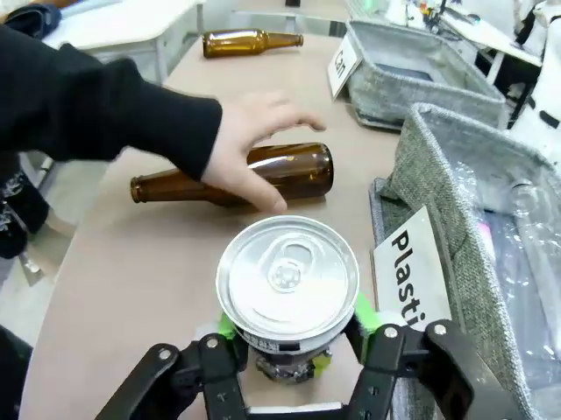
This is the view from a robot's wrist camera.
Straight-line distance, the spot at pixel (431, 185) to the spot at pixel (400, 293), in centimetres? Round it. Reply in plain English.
The real-world distance between the spot at pixel (431, 185) and the spot at pixel (400, 293) is approximately 8 centimetres.
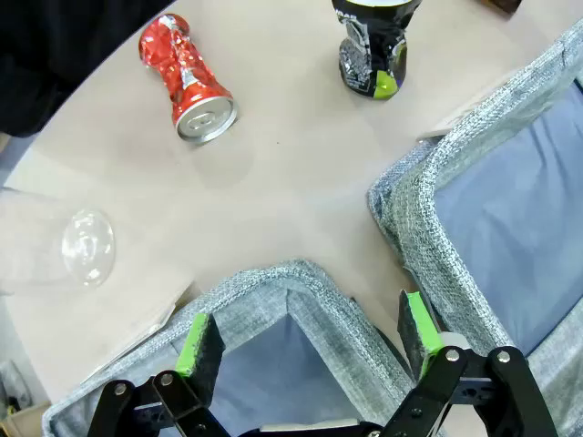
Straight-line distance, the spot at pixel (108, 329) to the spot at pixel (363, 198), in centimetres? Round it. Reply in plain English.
The real-world distance between the spot at pixel (108, 329) and the spot at pixel (363, 198) is approximately 26 centimetres.
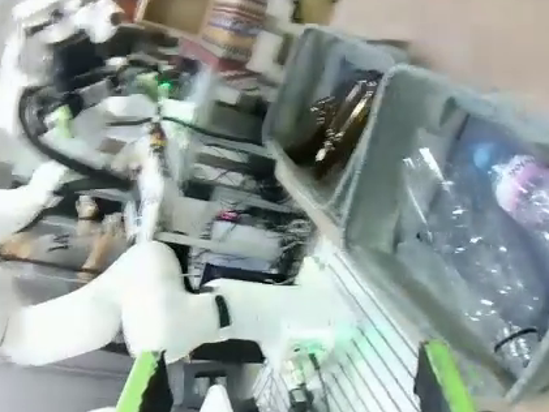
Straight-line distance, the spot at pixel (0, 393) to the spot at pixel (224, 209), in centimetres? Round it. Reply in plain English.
The real-world distance between the spot at pixel (0, 393) and the spot at pixel (224, 209) is approximately 218 centimetres.
